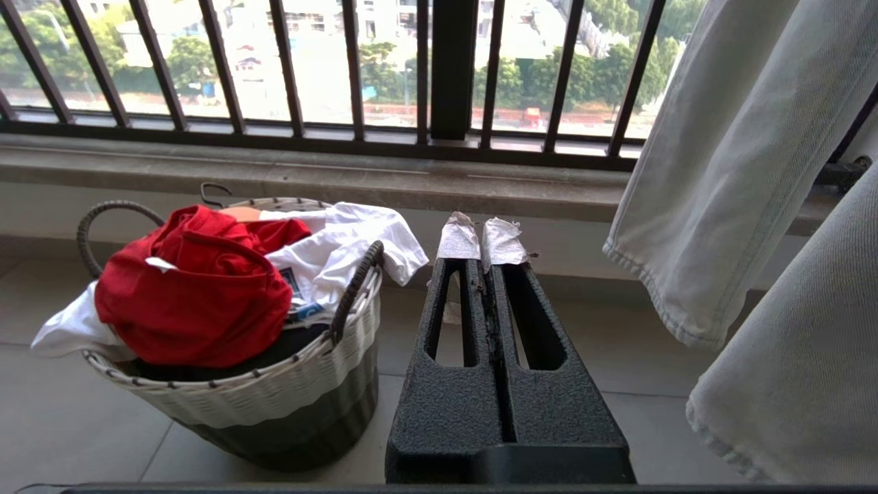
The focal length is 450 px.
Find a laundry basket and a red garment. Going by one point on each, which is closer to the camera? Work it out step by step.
Laundry basket: at (285, 414), depth ≈ 57.9 cm
Red garment: at (196, 314), depth ≈ 50.3 cm
Comparison: 50.3 < 57.9
Answer: red garment
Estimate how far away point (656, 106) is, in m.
0.884
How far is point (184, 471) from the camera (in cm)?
75.3
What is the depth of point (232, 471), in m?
0.753
